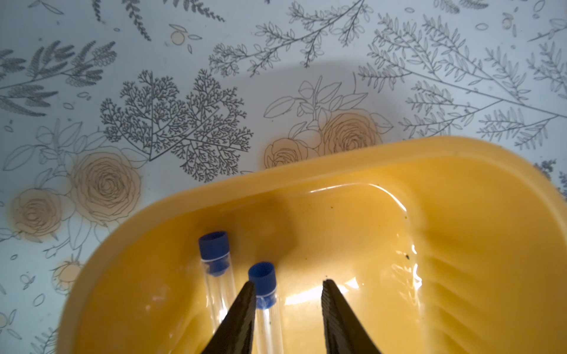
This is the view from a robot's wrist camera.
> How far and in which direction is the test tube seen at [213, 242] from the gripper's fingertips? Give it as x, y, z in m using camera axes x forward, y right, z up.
[0.016, -0.041, 0.015]
